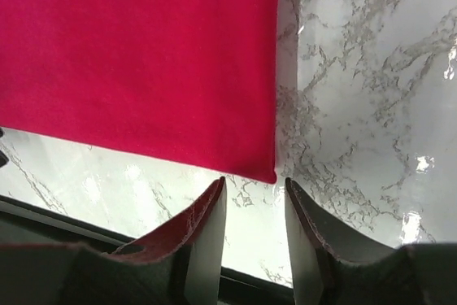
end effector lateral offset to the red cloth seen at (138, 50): Left by 5 centimetres.
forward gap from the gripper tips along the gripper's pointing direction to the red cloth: 4 centimetres.
